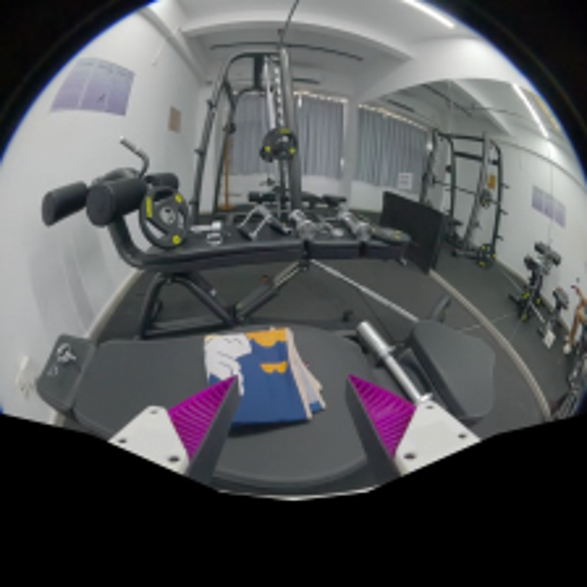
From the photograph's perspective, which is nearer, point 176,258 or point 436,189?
point 176,258

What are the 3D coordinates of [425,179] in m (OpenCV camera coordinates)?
(2.730, -2.335, 3.726)

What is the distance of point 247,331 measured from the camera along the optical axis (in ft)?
1.679

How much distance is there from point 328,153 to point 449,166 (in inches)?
113.99

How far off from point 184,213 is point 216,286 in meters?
0.946

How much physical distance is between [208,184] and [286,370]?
4.185m

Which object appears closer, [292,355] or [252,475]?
[252,475]

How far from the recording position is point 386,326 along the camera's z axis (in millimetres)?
1447

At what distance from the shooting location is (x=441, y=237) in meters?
2.003

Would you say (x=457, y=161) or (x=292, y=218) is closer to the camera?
(x=292, y=218)

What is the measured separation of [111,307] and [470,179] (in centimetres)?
625.8

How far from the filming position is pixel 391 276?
2104mm

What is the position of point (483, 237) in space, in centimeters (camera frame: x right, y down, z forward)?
(383.8, -112.0, 330.1)

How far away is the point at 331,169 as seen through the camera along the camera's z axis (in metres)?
4.280

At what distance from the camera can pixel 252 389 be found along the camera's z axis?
370 mm

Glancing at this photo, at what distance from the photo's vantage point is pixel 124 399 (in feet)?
1.032

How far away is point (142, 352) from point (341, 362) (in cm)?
45.0

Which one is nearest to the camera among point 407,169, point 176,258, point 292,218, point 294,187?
point 176,258

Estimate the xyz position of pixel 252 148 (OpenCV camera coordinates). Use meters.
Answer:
(-0.783, -2.776, 3.730)

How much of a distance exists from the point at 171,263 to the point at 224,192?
3.896 m

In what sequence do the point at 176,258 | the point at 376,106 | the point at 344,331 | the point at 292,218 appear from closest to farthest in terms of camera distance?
the point at 176,258
the point at 292,218
the point at 344,331
the point at 376,106

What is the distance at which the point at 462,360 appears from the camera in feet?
1.538

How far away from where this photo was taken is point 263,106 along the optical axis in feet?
10.644
